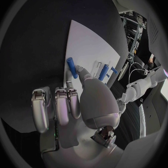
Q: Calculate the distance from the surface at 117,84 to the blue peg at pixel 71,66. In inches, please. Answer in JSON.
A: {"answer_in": 98.2}
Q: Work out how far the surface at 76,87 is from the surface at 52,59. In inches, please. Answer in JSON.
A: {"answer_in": 4.8}
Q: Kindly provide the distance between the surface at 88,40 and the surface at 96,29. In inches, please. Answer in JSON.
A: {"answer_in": 1.5}
